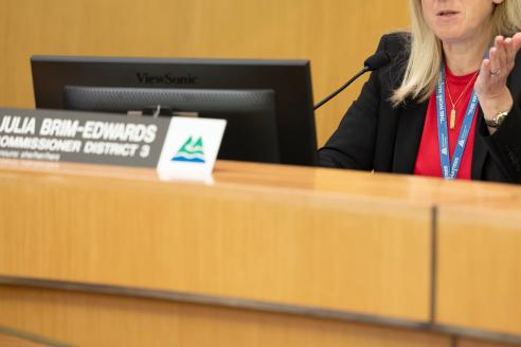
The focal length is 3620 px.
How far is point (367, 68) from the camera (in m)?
5.890
